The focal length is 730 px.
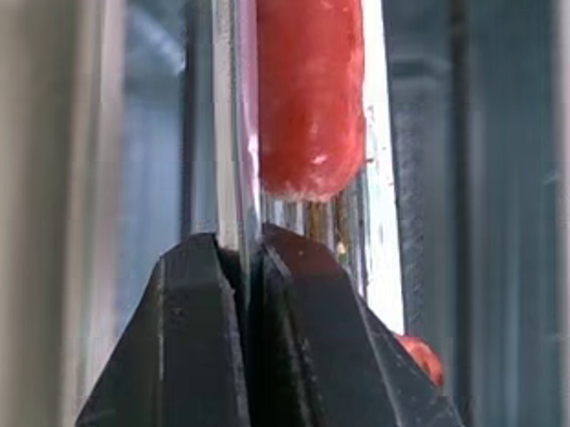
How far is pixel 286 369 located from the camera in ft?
0.23

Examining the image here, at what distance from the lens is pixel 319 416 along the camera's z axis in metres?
0.06

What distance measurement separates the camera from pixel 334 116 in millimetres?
94

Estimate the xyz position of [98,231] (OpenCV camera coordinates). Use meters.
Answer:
(-0.058, 0.006, 0.220)

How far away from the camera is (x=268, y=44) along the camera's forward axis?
9.5 centimetres

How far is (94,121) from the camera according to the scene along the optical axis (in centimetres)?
21.7

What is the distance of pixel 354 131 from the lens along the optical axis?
0.318 ft

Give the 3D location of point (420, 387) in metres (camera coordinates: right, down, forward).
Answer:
(0.012, 0.016, 0.069)

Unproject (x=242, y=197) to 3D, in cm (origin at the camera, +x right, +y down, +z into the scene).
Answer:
(-0.5, -0.2, 8.8)

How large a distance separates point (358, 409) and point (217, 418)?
1.2 cm

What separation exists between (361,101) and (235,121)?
0.02 metres

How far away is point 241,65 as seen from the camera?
0.09 m

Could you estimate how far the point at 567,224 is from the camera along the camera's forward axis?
21.5 centimetres

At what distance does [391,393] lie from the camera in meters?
0.07
